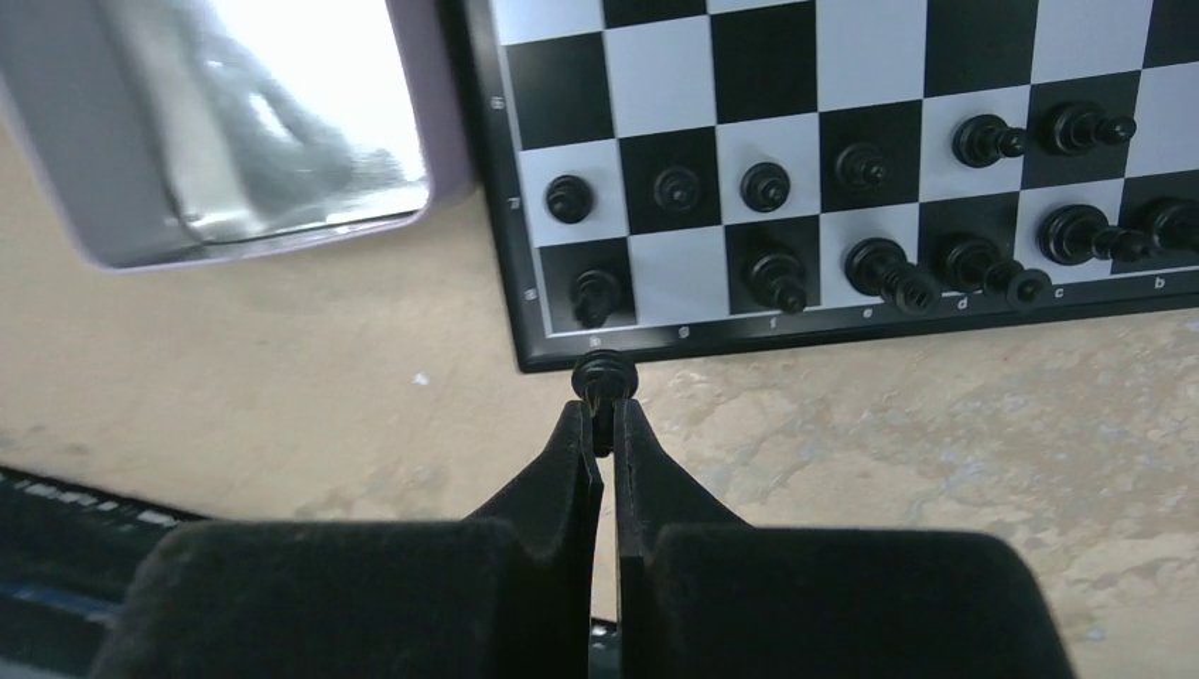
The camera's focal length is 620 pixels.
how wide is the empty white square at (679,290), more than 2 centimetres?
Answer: Yes
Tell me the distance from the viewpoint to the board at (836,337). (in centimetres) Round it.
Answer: 22 centimetres
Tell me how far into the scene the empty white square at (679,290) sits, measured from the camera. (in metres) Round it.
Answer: 0.21 metres
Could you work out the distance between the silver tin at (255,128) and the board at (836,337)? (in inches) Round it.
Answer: 9 inches
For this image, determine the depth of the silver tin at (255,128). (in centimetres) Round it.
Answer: 21 centimetres
